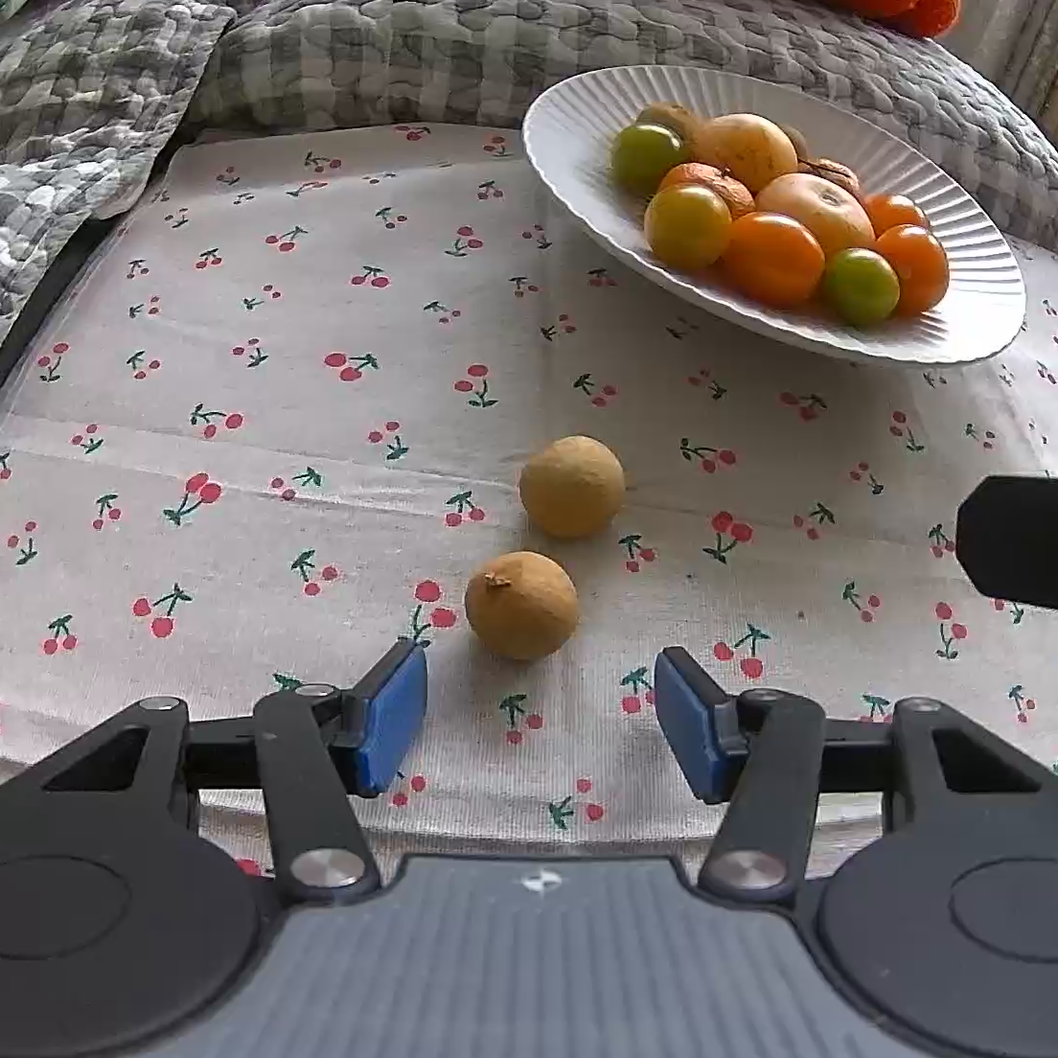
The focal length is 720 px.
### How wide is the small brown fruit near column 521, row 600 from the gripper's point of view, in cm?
Approx. 2.5 cm

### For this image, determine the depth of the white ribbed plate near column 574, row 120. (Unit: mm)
Approx. 264 mm

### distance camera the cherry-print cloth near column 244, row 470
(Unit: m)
Approx. 0.194 m

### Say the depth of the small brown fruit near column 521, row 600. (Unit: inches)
Approx. 6.2 in

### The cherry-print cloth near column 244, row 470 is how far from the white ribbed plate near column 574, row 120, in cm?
Approx. 19.0 cm

